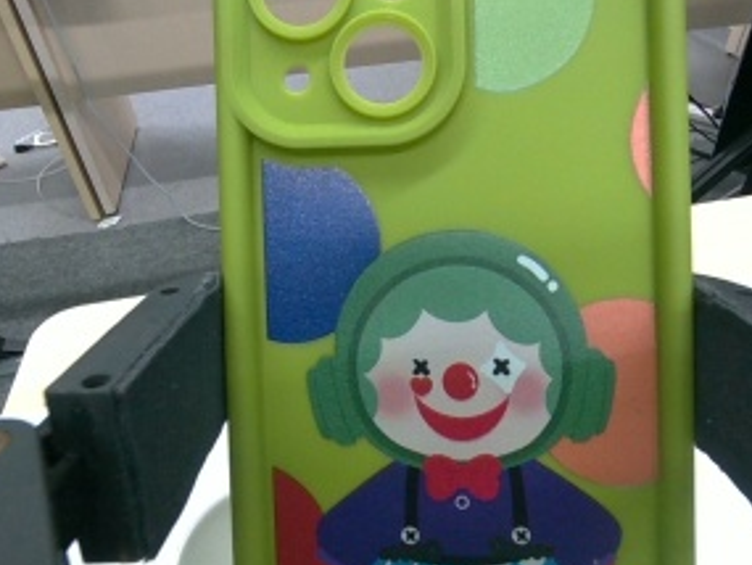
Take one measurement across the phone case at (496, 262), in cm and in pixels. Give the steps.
True size ≈ 7.1 cm
Endpoints: (224, 267), (686, 260)
Size in the image = √((686 - 224)² + (267 - 260)²) = 462 px
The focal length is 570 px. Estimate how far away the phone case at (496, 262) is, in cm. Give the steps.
Depth = focal length · true size / size in the image = 570 · 7.1 / 462 = 8.8 cm
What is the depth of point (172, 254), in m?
1.416
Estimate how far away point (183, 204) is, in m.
1.586
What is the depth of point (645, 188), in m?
0.089
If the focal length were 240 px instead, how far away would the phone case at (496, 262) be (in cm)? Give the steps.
Depth = focal length · true size / size in the image = 240 · 7.1 / 462 = 3.7 cm
